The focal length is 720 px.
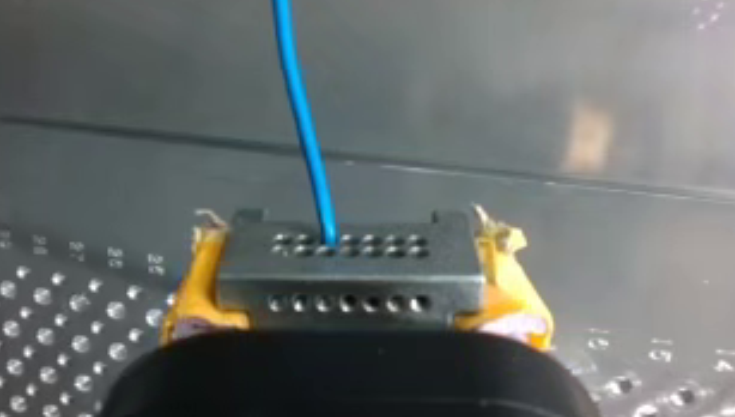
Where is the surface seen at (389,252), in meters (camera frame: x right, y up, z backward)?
(0.004, -0.007, -0.119)

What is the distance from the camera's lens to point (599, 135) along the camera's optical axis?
0.257m

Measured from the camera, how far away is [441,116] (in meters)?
0.274

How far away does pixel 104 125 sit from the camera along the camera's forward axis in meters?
0.324

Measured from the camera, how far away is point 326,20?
0.280m

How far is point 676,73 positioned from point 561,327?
0.100m

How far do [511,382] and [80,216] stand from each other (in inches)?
11.64

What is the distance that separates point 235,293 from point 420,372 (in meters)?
0.041

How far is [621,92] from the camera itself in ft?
0.824

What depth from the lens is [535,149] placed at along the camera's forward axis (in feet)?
0.870

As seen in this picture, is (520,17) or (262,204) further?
(262,204)

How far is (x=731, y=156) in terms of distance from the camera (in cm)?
24.4

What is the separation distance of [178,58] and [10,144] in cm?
10.2

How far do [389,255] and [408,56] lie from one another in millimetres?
168

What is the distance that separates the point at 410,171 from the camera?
283mm

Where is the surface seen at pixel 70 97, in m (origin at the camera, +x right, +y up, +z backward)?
(-0.135, 0.050, -0.326)

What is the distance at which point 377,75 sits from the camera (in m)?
0.279

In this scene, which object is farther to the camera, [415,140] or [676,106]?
[415,140]

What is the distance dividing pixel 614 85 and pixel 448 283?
166mm

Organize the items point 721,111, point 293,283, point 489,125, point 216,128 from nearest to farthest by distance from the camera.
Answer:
point 293,283 < point 721,111 < point 489,125 < point 216,128

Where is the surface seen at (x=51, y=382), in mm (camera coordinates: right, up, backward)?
(-149, -82, -337)

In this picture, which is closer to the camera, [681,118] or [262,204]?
[681,118]

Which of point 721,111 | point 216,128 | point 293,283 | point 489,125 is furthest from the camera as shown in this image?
point 216,128
